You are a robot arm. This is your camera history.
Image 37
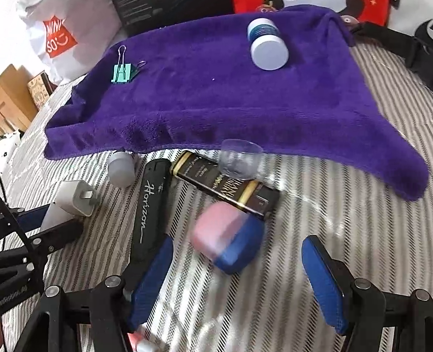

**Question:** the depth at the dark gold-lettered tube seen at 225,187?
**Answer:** About 14.2 cm

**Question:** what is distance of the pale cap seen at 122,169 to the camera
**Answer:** About 16.6 cm

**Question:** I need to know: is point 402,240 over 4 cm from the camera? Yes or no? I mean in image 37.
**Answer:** Yes

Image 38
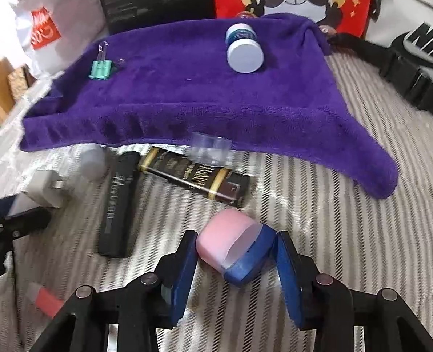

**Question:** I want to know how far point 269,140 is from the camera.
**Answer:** About 14.6 cm

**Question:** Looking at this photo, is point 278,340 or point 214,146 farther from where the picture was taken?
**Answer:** Point 214,146

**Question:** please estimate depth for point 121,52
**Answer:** About 29.2 cm

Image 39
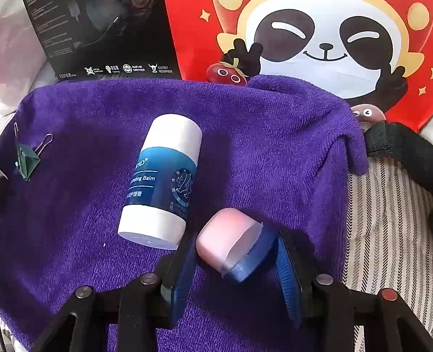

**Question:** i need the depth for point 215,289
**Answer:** About 11.2 cm

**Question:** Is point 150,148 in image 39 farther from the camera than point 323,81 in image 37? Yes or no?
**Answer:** No

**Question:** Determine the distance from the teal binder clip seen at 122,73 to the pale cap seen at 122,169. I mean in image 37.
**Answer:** About 18.0 cm

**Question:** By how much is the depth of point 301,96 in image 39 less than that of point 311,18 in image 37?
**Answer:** 8.1 cm

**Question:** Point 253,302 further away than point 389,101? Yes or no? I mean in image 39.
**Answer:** No

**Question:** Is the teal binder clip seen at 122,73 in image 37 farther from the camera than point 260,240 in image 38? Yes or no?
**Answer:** Yes

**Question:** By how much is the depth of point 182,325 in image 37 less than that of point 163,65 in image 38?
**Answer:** 14.0 cm

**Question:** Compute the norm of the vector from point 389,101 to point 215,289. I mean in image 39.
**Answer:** About 18.1 cm

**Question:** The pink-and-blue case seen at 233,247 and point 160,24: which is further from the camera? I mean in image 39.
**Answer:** Point 160,24

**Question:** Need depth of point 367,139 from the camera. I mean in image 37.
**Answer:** About 11.3 cm

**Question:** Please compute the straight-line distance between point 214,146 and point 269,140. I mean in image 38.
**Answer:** About 4.1 cm

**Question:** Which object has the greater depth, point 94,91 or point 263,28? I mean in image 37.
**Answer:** Point 94,91

